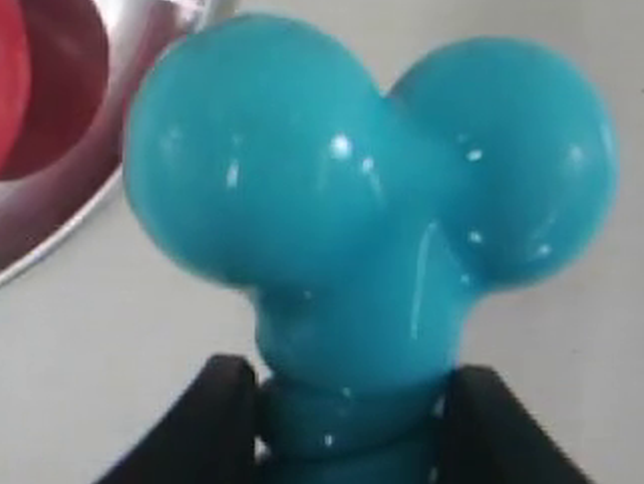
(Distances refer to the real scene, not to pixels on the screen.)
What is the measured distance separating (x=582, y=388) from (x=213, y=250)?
21.5 centimetres

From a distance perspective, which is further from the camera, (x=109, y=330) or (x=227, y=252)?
(x=109, y=330)

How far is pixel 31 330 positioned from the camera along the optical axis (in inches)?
11.22

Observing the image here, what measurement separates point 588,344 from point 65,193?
0.16m

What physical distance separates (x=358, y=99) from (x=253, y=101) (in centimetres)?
1.2

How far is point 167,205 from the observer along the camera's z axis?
0.343 ft

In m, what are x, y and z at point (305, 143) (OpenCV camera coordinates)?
(-0.002, -0.010, 0.101)

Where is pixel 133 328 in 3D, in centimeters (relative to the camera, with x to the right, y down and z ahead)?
(-5.4, 2.5, 28.6)

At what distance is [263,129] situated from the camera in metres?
0.10

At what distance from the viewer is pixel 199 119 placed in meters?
0.10

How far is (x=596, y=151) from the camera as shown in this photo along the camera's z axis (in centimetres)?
10.9

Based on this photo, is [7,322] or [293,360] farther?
[7,322]

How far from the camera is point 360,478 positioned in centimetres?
11.4

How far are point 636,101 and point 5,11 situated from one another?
17.0cm

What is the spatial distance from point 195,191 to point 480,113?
32 mm

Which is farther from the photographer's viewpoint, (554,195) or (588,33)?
(588,33)

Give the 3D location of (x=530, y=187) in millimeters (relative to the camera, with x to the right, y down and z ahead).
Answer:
(23, -6, 106)

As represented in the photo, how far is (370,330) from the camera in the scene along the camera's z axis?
4.30 inches

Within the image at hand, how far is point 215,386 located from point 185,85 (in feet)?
0.11

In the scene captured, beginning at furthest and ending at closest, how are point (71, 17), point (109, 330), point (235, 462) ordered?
1. point (109, 330)
2. point (71, 17)
3. point (235, 462)

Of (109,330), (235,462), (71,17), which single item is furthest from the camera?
(109,330)

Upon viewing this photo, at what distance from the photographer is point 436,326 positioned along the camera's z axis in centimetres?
11.1

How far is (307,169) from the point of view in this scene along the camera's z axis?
0.331 feet
